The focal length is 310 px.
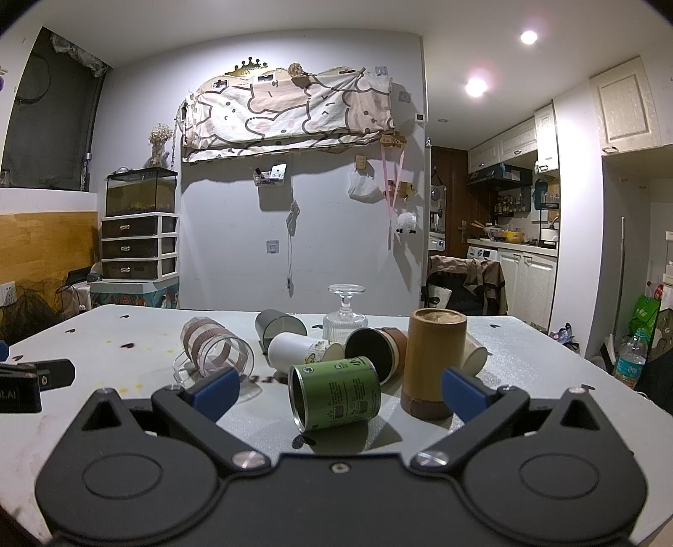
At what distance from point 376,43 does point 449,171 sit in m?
2.34

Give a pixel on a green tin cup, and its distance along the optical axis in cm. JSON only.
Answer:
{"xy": [335, 394], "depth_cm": 29.2}

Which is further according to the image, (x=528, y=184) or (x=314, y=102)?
(x=528, y=184)

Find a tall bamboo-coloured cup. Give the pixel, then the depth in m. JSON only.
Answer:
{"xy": [433, 362], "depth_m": 0.323}

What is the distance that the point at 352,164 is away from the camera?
48.96 inches

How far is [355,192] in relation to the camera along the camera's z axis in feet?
4.15

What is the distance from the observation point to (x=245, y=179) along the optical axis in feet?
4.09

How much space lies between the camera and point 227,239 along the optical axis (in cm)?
130.1

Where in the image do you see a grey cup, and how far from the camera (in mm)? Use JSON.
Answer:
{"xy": [280, 326], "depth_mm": 474}

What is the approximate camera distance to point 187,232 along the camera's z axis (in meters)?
1.29

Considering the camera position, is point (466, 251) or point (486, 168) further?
point (466, 251)

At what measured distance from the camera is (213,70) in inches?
44.33

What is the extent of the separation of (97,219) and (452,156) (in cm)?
338.5

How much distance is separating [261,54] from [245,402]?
1.49 metres

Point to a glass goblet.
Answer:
(346, 318)

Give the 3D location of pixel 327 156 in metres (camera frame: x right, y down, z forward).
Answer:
(-0.073, -0.573, 1.236)

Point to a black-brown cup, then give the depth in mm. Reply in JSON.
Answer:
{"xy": [377, 351], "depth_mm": 409}

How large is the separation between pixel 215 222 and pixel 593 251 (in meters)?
1.95

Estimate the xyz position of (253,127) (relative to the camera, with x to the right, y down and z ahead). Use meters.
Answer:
(-0.390, -0.704, 1.167)

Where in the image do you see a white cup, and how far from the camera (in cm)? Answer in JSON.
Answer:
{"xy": [305, 351], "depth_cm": 39.9}

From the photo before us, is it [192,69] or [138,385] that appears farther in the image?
[192,69]

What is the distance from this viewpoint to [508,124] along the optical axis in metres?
2.10

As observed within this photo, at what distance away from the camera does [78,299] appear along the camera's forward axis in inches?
37.99
